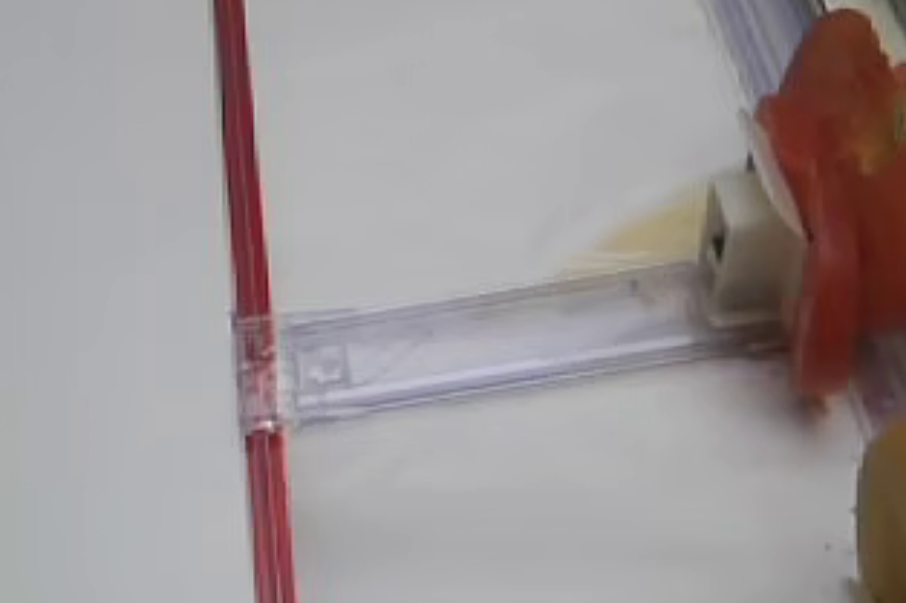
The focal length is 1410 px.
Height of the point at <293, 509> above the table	0 mm
